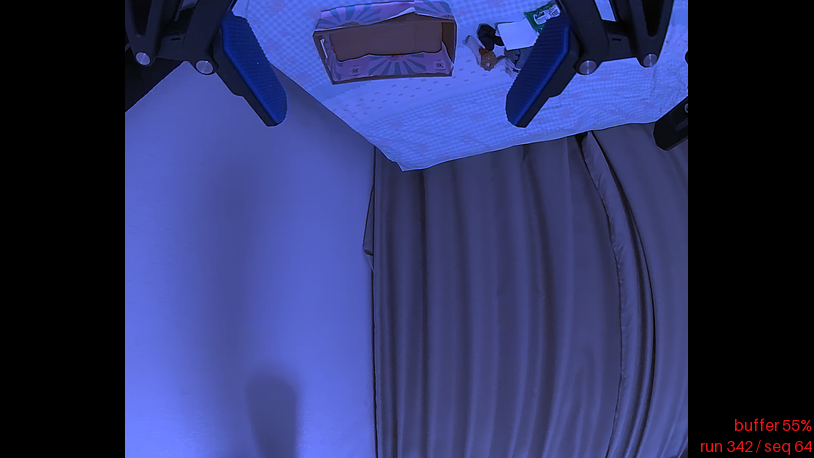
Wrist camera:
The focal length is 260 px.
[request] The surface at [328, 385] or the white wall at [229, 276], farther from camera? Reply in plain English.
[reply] Looks like the surface at [328, 385].
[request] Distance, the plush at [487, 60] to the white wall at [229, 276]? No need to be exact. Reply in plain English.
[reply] My estimate is 881 millimetres.
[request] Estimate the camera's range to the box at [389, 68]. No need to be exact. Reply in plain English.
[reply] About 576 millimetres from the camera.
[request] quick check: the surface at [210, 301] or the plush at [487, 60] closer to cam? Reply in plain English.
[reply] The surface at [210, 301], by the look of it.
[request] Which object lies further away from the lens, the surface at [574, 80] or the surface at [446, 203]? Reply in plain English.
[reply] The surface at [446, 203] is deeper.
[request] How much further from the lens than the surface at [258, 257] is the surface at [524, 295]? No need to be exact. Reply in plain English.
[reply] My estimate is 246 millimetres.
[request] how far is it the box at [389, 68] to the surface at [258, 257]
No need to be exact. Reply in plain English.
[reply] About 617 millimetres, straight-line.
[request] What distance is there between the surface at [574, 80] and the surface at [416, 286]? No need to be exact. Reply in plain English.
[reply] About 996 millimetres.
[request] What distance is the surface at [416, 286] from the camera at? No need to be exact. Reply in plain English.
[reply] Roughly 1103 millimetres.
